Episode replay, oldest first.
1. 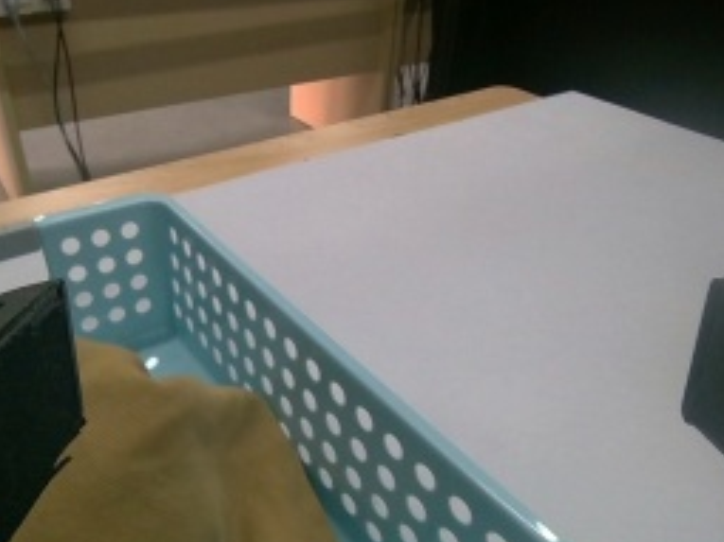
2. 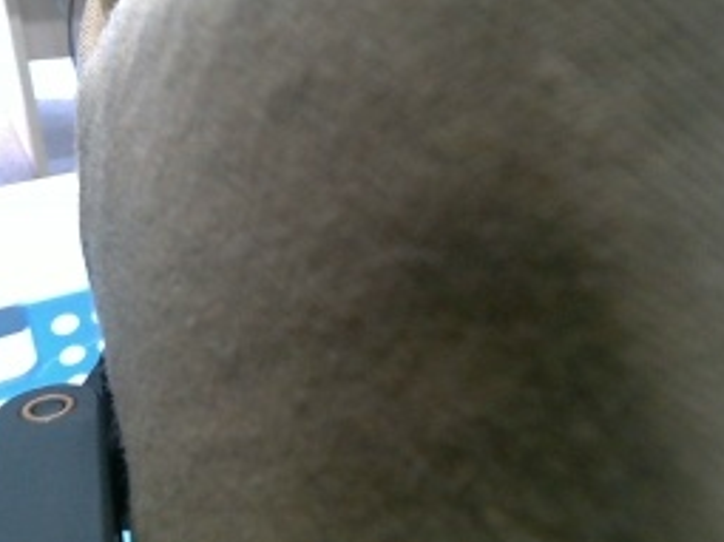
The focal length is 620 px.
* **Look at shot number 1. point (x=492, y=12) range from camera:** 1.41 m
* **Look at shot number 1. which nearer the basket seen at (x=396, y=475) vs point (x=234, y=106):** the basket seen at (x=396, y=475)
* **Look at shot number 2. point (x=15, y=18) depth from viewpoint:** 1.30 m
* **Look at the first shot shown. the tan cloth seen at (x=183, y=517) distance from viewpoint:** 0.19 m
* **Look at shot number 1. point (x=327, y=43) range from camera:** 1.89 m
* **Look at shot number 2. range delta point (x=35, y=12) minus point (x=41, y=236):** 0.91 m
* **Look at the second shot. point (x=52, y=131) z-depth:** 1.51 m
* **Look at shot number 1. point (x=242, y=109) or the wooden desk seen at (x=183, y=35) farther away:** point (x=242, y=109)
